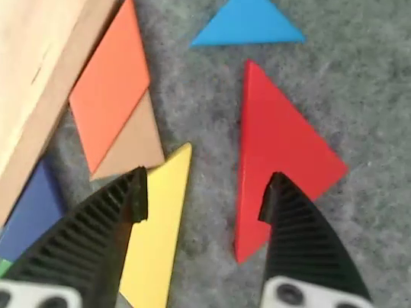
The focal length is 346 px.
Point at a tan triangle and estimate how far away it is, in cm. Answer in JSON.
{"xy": [133, 143], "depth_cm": 15.3}
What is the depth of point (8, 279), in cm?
7.6
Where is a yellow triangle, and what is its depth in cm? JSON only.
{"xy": [156, 232], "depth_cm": 16.2}
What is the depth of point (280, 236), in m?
0.092
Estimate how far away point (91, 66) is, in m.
0.143
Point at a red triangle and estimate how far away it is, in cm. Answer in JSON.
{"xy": [274, 148], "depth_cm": 15.4}
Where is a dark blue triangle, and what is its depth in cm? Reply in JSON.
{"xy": [34, 209], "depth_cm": 15.5}
